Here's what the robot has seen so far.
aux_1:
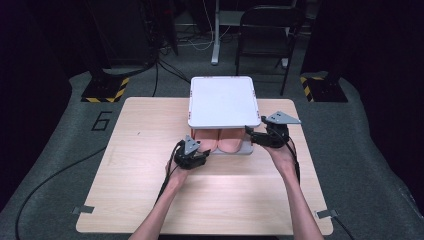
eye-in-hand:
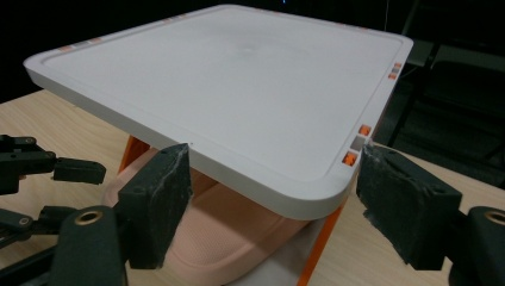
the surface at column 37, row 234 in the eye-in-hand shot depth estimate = 192 mm
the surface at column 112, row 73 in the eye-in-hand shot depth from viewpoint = 185 mm
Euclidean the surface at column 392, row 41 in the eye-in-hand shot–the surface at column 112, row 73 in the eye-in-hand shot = 252 mm
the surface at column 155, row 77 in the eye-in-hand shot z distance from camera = 181 mm
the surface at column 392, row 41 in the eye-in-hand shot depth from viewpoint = 252 mm
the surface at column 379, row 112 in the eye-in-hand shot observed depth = 152 mm
